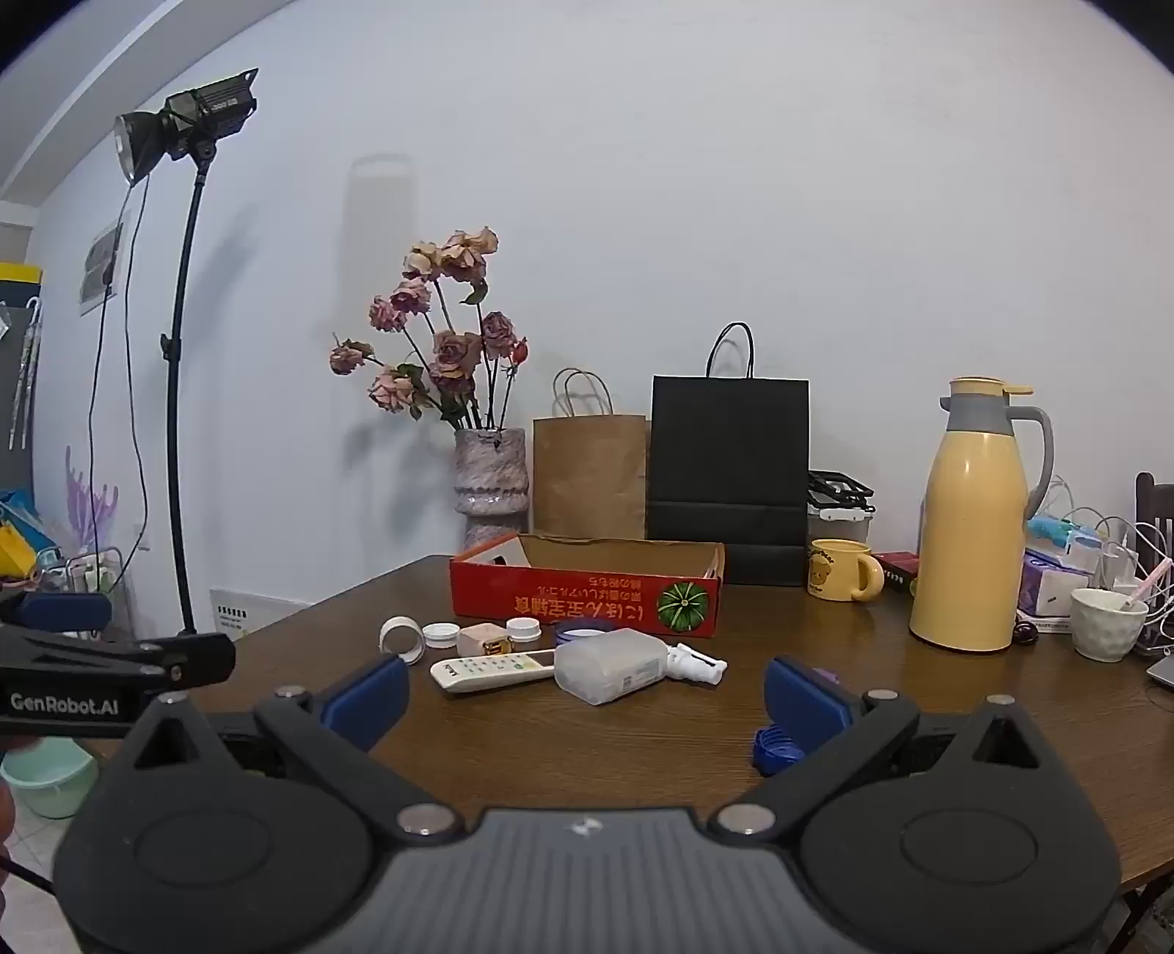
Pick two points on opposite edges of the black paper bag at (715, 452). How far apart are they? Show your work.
Real size ≈ 25.1 cm
Edge pixels: (649, 451), (807, 454)
Apparent size = √((807 − 649)² + (454 − 451)²) = 158 px
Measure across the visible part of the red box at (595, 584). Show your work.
Real size ≈ 32.3 cm
Edge pixels: (450, 578), (719, 590)
Apparent size = √((719 − 450)² + (590 − 578)²) = 269 px
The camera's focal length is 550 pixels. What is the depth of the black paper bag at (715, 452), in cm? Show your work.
Depth = focal length × real size ÷ apparent size = 550 × 25.1 ÷ 158 = 87.4 cm
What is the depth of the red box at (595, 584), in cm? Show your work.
Depth = focal length × real size ÷ apparent size = 550 × 32.3 ÷ 269 = 66.0 cm
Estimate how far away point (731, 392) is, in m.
0.815
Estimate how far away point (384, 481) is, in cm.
108.6
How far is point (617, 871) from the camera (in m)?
0.047
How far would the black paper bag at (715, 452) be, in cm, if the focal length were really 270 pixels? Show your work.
Depth = focal length × real size ÷ apparent size = 270 × 25.1 ÷ 158 = 42.9 cm
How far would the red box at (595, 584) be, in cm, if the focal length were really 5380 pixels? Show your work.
Depth = focal length × real size ÷ apparent size = 5380 × 32.3 ÷ 269 = 646.0 cm
